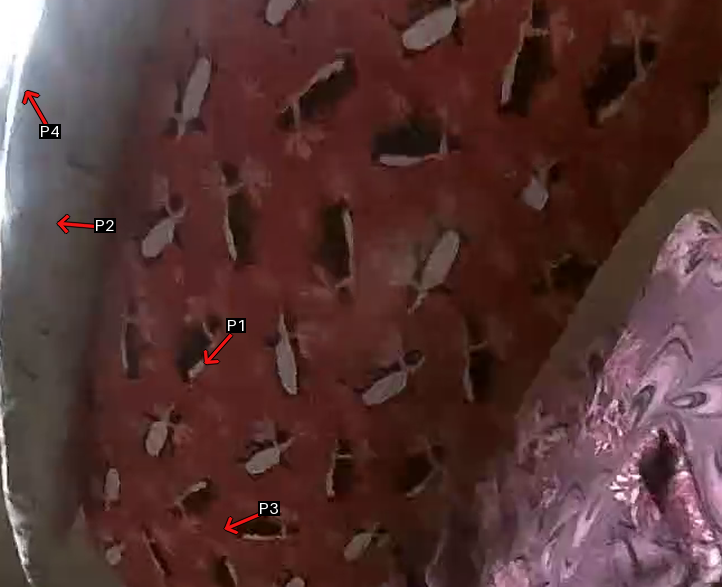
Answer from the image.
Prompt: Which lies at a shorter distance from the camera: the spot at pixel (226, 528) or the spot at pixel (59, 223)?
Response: The spot at pixel (59, 223).

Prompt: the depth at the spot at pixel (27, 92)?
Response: 346 mm.

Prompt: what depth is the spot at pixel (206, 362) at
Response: 417 mm.

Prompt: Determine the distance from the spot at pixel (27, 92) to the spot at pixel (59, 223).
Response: 81 mm.

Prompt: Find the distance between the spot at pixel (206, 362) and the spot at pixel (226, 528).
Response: 139 mm.

